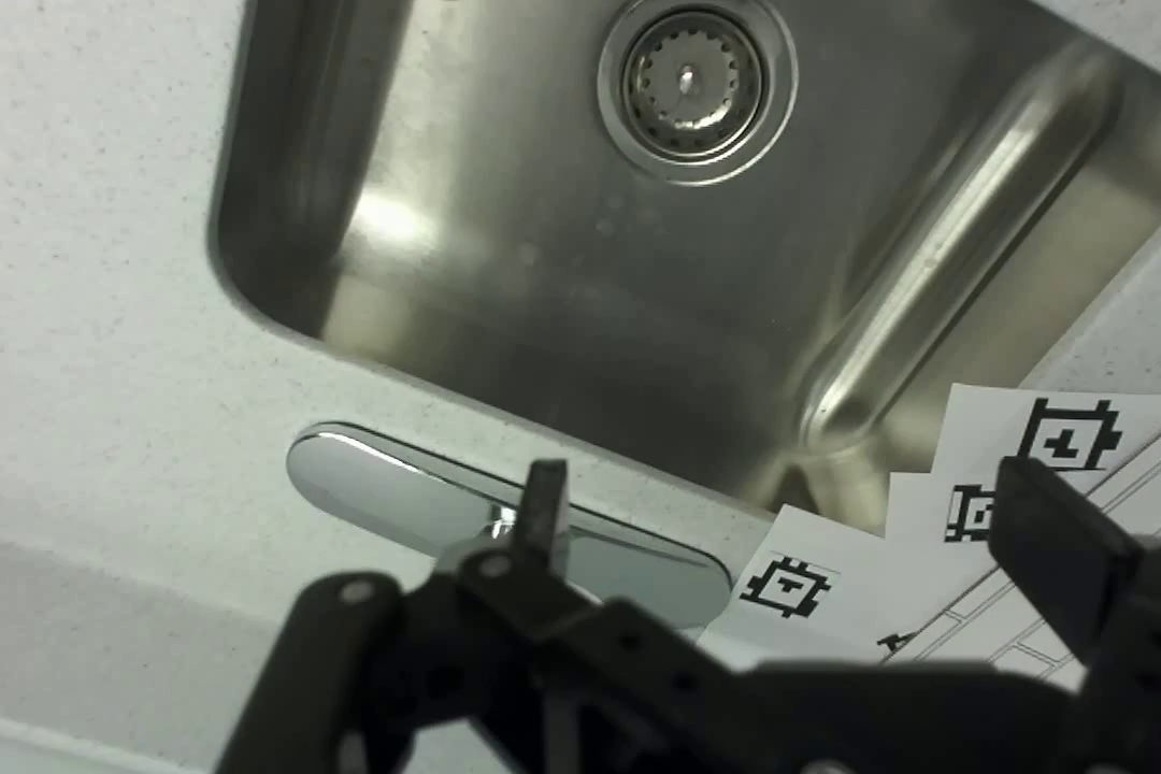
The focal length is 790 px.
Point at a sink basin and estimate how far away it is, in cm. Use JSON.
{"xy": [707, 221], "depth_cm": 50.9}
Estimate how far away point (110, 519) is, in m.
0.458
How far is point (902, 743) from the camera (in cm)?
8.4
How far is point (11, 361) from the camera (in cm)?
40.3
